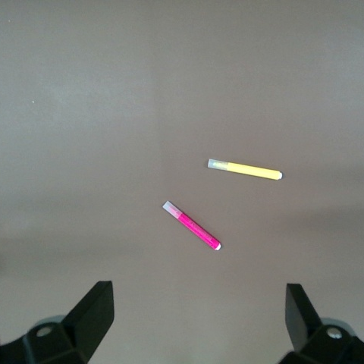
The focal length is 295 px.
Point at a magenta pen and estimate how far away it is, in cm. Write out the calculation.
Location: (192, 226)
Endpoints: (164, 203), (220, 248)
Span in pixels = √((220 - 164)² + (248 - 203)²) = 72 px
Physical span ≈ 13.3 cm
Distance from the camera = focal length × physical span / span in pixels = 295 × 13.3 / 72 = 54.5 cm
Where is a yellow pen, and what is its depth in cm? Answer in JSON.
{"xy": [245, 170], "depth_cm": 52.3}
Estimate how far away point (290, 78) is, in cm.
49.1
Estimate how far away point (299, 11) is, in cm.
46.9
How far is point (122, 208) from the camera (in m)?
0.550
